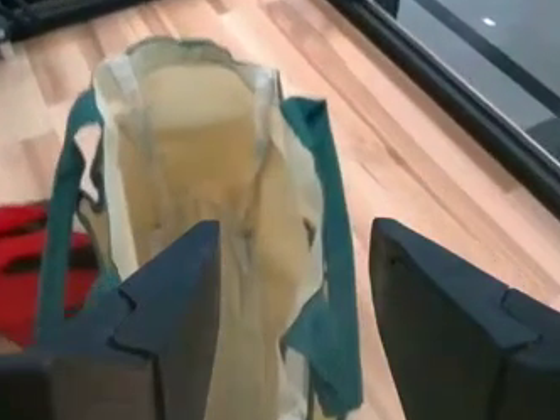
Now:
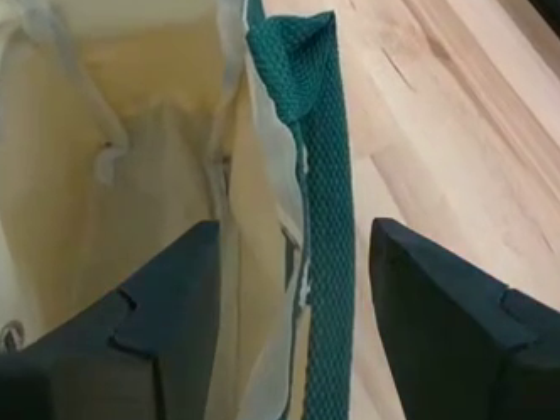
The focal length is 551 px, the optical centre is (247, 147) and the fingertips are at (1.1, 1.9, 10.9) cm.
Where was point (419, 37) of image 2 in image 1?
[382, 151]
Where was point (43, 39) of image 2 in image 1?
[135, 131]
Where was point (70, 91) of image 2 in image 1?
[143, 176]
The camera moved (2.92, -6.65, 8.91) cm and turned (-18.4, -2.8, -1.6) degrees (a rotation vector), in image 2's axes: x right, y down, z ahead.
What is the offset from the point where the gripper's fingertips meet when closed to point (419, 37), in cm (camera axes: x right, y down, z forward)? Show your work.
In image 1: (382, 151)
Lens distortion: small
Corrected for the turn = (382, 151) rotated by (18.4, 2.8, 1.6) degrees = (421, -29)
Shift in y = -29 - 37 = -66 px
Pixels from centre = -29 - 147 = -176 px
Depth = (focal length * move down - pixels from centre * move ahead) / shift = (551 * (-6.65) - (-176) * 8.91) / (-66) = (-3664.15 - (-1568.16)) / (-66) = -2095.99 / (-66) = 31.8 cm
Right of the camera = (x - centre x) * depth / focal length = (419 - 247) * 31.8 / 551 = 9.9 cm
Down from the camera = (y - centre y) * depth / focal length = (37 - 147) * 31.8 / 551 = -6.3 cm
From the fingertips = (right, down, depth) - fingertips = (9.9, -6.3, 31.8) - (1.1, 1.9, 10.9) = (8.8, -8.2, 20.9) cm
Between the fingers? no
